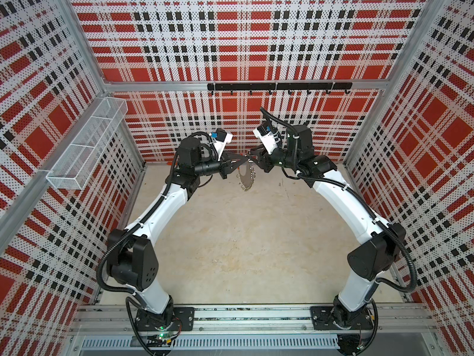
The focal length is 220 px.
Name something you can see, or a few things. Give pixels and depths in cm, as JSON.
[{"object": "black hook rail", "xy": [328, 86], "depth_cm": 90.4}, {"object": "white wire mesh basket", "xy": [73, 171], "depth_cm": 69.8}]
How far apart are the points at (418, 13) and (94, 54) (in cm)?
118.2
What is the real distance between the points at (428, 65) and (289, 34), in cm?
49.5
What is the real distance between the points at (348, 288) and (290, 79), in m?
0.804
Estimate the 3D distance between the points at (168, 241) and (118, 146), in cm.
53.5
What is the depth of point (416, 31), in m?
0.769
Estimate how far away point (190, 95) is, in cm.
98.0
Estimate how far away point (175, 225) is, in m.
0.995
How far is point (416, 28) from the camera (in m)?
0.770
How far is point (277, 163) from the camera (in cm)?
67.1
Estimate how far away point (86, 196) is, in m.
0.832
